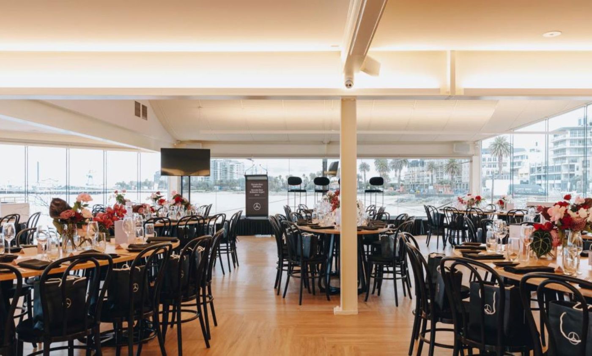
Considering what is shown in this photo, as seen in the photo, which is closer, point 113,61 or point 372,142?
point 113,61

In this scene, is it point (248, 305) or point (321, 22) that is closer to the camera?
point (321, 22)

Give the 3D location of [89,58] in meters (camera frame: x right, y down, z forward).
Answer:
(-2.45, -1.42, 4.94)

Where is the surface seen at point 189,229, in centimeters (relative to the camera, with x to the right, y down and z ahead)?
(-191, 93, 745)

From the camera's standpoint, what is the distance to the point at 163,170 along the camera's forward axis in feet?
33.2

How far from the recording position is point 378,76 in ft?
16.2

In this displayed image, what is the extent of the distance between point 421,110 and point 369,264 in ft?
20.0

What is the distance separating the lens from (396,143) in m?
12.8

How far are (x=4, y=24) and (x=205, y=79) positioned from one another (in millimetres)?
2021

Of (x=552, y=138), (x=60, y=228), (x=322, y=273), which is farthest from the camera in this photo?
(x=552, y=138)

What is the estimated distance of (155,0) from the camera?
11.7 feet

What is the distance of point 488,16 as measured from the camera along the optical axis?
152 inches

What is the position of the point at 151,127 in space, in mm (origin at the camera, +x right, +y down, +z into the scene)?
(-3636, -1279, 10445)

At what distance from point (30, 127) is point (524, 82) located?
30.1 ft

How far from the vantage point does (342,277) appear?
5.05 m

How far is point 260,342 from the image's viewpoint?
3.99 m

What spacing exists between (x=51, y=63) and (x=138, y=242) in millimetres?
2486

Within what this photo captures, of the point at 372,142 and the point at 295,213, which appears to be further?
the point at 372,142

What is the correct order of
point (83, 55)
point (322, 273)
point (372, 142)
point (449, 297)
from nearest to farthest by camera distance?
point (449, 297) < point (83, 55) < point (322, 273) < point (372, 142)

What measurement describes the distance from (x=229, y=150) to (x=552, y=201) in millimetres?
8828

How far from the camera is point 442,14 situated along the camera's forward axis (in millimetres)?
3811

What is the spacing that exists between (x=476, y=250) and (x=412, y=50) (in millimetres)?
2458

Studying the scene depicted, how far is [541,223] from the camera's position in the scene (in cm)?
350
